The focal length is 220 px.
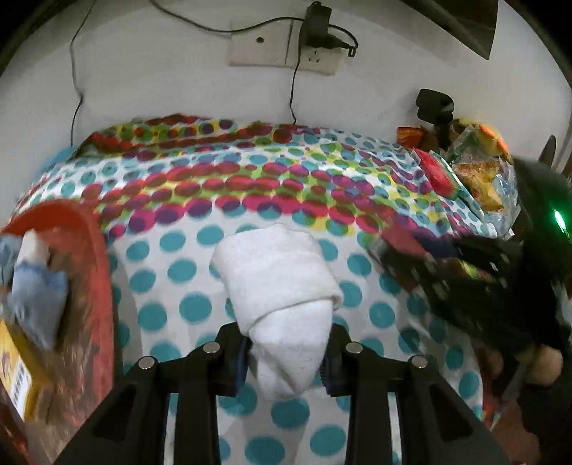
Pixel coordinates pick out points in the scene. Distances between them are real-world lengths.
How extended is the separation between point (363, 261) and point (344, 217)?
5.5cm

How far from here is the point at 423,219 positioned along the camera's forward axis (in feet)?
0.80

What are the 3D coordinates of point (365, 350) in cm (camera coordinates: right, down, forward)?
(3.2, 3.9, 7.3)

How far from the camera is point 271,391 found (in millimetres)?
74

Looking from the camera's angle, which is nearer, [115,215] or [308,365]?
[308,365]

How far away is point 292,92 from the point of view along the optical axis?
0.29 m

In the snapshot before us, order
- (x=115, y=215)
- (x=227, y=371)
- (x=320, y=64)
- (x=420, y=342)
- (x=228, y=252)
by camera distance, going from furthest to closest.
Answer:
(x=320, y=64)
(x=115, y=215)
(x=420, y=342)
(x=228, y=252)
(x=227, y=371)

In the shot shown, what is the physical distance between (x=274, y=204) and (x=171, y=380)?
184mm

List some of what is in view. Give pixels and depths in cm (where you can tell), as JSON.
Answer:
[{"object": "yellow box", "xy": [18, 379]}, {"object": "rolled white sock", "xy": [279, 286], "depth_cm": 8.2}, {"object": "polka-dot tablecloth", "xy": [171, 264], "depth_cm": 16.1}, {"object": "red round tray", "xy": [96, 258], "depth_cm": 11.1}]

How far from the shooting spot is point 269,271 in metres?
0.09

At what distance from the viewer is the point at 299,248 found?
0.10 metres

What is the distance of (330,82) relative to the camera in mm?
282

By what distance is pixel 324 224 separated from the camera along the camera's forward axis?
0.691 feet

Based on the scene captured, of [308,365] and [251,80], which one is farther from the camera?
[251,80]

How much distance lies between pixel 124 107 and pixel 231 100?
178 millimetres

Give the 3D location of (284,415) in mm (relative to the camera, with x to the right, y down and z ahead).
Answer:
(1, 104, 107)

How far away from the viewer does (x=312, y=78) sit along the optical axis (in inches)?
10.76

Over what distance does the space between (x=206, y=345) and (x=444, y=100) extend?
0.49 meters
